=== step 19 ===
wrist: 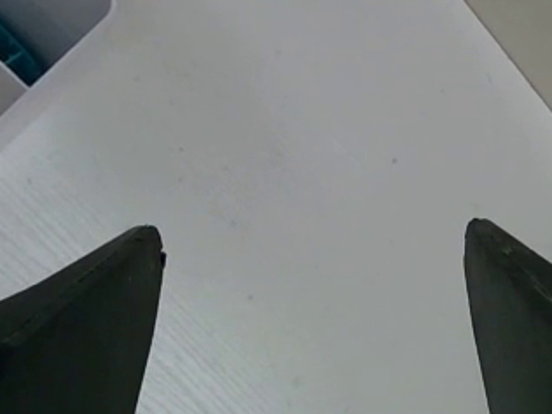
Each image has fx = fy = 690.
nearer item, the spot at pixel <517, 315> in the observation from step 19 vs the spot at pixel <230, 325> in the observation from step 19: spot at pixel <517, 315> in the observation from step 19
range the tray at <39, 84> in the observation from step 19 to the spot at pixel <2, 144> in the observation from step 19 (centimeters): 11.3
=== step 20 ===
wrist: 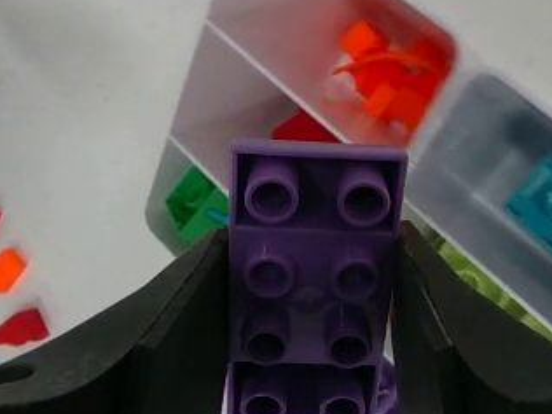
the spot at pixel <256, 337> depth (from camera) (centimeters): 14.2
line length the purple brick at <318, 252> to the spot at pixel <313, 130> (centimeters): 16.8
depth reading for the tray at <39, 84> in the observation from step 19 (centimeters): 28.7
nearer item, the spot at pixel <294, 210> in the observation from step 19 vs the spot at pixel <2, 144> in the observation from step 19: spot at pixel <2, 144> in the observation from step 19
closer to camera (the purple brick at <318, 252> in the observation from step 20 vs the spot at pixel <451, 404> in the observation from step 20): spot at pixel <451, 404> in the observation from step 20
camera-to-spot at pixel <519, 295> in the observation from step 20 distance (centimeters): 19.9
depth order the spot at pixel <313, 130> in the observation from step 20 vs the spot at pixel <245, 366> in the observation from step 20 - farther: spot at pixel <313, 130> in the observation from step 20
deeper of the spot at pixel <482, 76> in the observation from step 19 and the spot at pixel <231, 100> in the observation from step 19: spot at pixel <482, 76> in the observation from step 19
